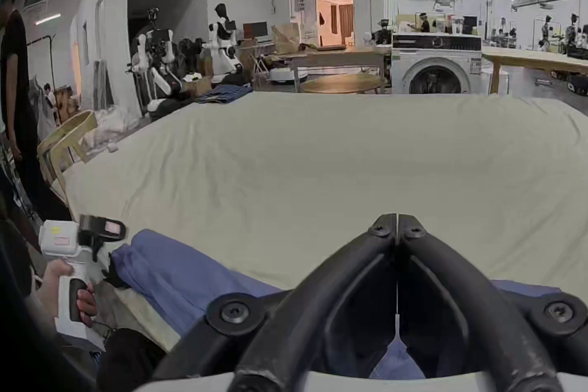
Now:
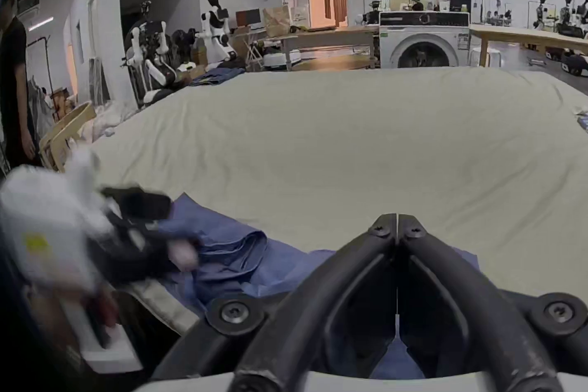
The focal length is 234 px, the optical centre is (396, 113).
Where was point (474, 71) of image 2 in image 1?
[490, 99]
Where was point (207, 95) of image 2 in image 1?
[215, 114]
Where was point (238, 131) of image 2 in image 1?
[252, 163]
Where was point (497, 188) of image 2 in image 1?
[527, 234]
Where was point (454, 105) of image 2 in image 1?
[475, 139]
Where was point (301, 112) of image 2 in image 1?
[318, 143]
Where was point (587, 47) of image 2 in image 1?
out of view
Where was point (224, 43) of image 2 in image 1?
[231, 55]
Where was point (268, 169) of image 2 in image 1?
[290, 212]
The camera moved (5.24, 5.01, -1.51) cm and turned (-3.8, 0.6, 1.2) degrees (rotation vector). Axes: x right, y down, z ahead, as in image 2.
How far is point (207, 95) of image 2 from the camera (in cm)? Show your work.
Match in image 1: (215, 114)
Lens distortion: too large to triangulate
Estimated depth ~ 82.2 cm
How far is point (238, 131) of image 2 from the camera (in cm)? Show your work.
Match in image 1: (252, 163)
Lens distortion: too large to triangulate
Estimated depth ~ 52.6 cm
